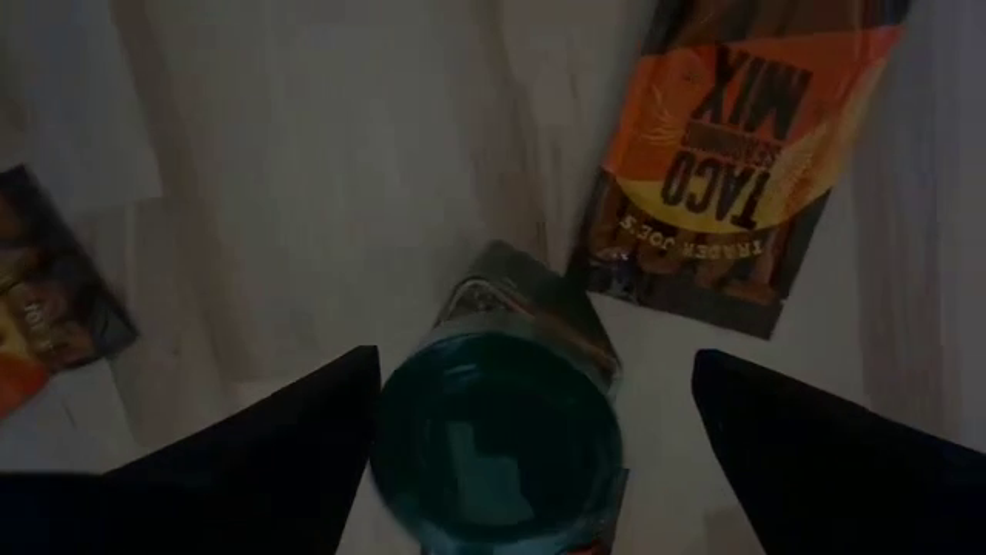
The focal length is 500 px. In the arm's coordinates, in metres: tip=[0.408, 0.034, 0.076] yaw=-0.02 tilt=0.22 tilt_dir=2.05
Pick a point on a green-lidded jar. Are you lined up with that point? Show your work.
Green-lidded jar: at (498, 457)
Where the gripper would land: (543, 364)
Gap right in the picture ~ -0.007 m
Gap up in the picture ~ -0.007 m
Picture right, in the arm's axes = (cos(yaw), sin(yaw)) = (cos(-0.02), sin(-0.02)) = (1.000, -0.020)
Picture up, in the arm's axes = (-sin(yaw), cos(yaw)) = (0.020, 1.000)
Move = gap right * picture right + gap up * picture up = -0.007 * (1.000, -0.020) + (-0.007) * (0.020, 1.000) = (-0.007, -0.007) m
New position = tip + move = (0.408, 0.034) + (-0.007, -0.007) = (0.401, 0.027) m
Distance to move = sqrt((-0.007)**2 + (-0.007)**2) = 0.010 m
Lined up (within 0.02 m)? 0.010 < 0.02, so yes
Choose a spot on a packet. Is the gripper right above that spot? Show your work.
Packet: at (755, 79)
Where the gripper would land: (543, 364)
Gap right in the picture ~ 0.067 m
Gap up in the picture ~ 0.074 m
Picture right, in the arm's axes = (cos(yaw), sin(yaw)) = (cos(-0.02), sin(-0.02)) = (1.000, -0.020)
Picture up, in the arm's axes = (-sin(yaw), cos(yaw)) = (0.020, 1.000)
Move = gap right * picture right + gap up * picture up = 0.067 * (1.000, -0.020) + 0.074 * (0.020, 1.000) = (0.068, 0.073) m
New position = tip + move = (0.408, 0.034) + (0.068, 0.073) = (0.476, 0.107) m
Distance to move = sqrt(0.068**2 + 0.073**2) = 0.100 m
Lined up (within 0.02 m)? 0.100 >= 0.02, so no
